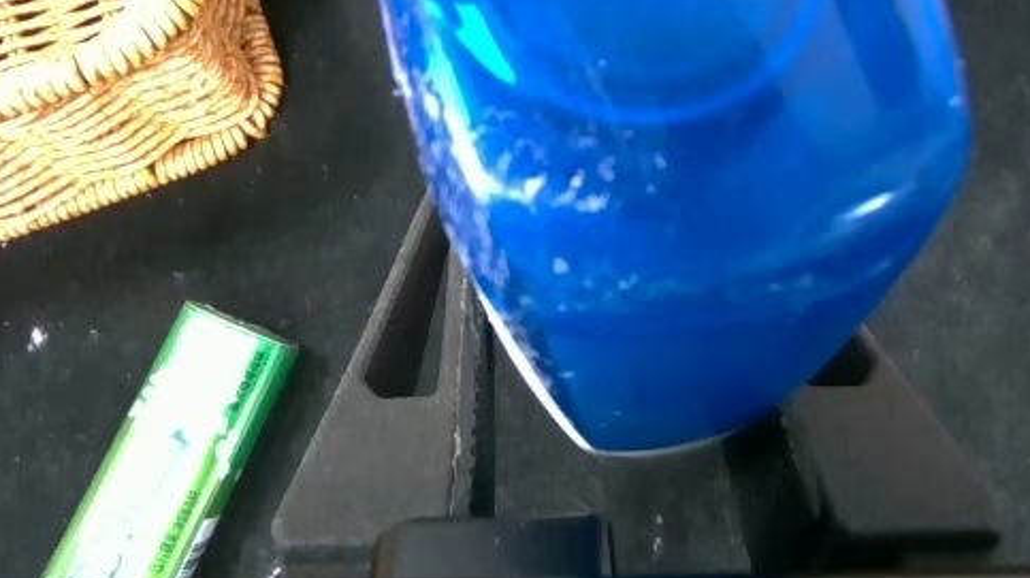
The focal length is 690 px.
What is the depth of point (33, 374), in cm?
18.4
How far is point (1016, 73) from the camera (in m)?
0.22
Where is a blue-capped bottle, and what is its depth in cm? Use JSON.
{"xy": [672, 122], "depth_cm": 5.1}
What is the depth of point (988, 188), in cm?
21.0
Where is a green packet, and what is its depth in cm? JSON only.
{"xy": [171, 448], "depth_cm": 16.4}
